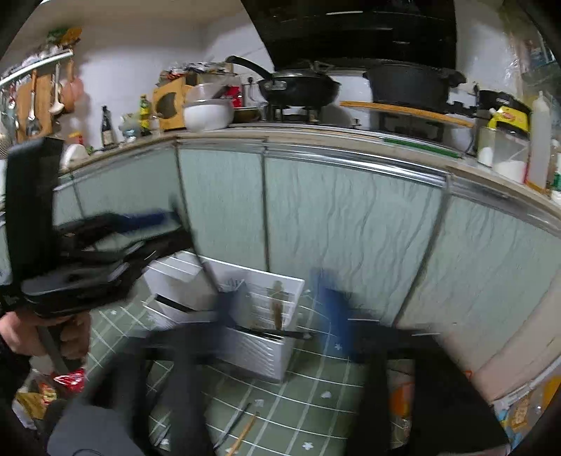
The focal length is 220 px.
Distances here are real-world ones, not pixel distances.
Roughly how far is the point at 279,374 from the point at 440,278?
15.59 inches

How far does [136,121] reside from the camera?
3.156 feet

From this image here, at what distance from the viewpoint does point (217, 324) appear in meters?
0.076

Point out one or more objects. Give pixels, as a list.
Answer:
- yellow packet [508,118]

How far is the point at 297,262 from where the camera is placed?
0.637 meters

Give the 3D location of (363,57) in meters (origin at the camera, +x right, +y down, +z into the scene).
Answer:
(0.369, -0.724, 0.669)

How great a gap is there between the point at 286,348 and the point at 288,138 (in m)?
0.446

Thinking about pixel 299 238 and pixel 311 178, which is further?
pixel 299 238

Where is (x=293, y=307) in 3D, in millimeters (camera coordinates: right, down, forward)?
(18, 94, 231)

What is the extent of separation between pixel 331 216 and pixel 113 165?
0.729m

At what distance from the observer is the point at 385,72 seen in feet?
1.509

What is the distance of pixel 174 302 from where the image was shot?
0.180m

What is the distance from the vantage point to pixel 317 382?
11.21 inches

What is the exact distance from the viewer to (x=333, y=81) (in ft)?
2.038

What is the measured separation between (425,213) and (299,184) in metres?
0.303

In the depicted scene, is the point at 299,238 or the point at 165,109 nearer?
the point at 299,238

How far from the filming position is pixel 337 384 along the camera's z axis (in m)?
0.276

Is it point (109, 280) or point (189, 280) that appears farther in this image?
point (189, 280)
